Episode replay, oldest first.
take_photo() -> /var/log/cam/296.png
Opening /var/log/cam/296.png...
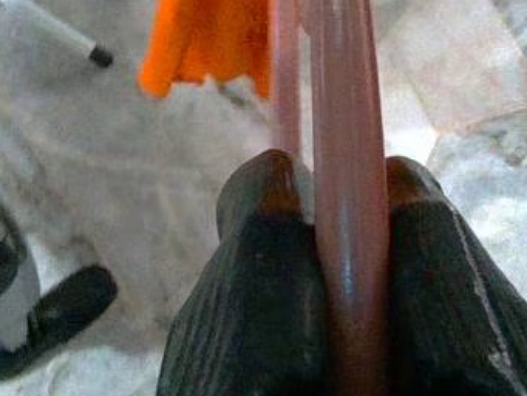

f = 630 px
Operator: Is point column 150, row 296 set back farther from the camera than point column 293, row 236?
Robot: Yep.
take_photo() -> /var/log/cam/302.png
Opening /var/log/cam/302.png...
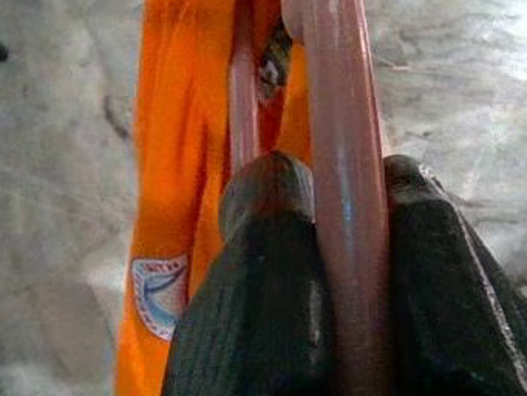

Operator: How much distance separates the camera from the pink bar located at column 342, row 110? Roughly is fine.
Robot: Approx. 72 millimeters.
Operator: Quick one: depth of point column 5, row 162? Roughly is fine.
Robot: Approx. 922 millimeters.
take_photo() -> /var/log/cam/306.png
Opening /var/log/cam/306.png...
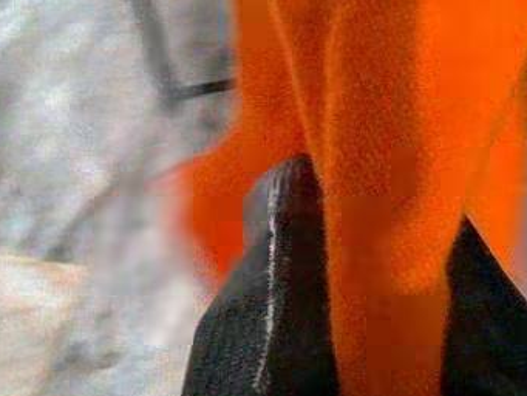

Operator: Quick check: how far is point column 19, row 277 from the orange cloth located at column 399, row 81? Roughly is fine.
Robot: Approx. 903 millimeters.
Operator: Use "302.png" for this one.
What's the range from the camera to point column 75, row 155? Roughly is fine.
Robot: Approx. 955 millimeters.
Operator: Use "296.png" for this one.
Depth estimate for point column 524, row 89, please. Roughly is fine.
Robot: Approx. 978 millimeters.
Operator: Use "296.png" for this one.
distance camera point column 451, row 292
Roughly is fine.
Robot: Approx. 61 millimeters.
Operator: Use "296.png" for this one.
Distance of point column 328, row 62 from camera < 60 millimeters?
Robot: Nope.
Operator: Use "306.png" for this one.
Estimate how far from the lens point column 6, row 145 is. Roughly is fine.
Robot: Approx. 982 millimeters.
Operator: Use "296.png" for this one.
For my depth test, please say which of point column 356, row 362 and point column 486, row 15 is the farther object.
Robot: Point column 486, row 15.
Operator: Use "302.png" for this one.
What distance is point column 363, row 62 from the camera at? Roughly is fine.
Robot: Approx. 75 millimeters.
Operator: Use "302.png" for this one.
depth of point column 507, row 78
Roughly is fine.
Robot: Approx. 1318 millimeters.
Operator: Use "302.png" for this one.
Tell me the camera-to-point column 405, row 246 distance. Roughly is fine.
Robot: Approx. 68 millimeters.
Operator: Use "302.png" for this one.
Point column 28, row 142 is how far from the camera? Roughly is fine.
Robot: Approx. 944 millimeters.
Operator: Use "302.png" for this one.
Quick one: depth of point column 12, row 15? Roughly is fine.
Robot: Approx. 1024 millimeters.
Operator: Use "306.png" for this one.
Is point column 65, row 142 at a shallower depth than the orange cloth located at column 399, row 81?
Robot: Nope.
